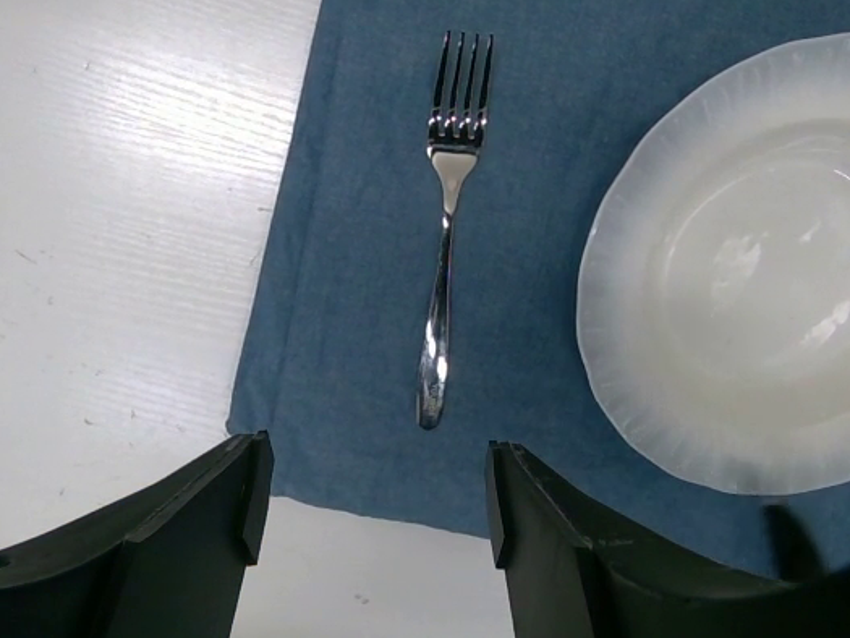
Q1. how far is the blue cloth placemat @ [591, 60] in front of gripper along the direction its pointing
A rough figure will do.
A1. around 21 centimetres

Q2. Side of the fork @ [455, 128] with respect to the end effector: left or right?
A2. right

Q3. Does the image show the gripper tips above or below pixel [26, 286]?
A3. below

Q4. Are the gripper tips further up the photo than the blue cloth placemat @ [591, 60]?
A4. no

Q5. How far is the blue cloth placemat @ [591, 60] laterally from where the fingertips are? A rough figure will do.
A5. 9 centimetres right

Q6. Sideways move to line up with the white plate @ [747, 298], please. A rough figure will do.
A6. 18 centimetres right

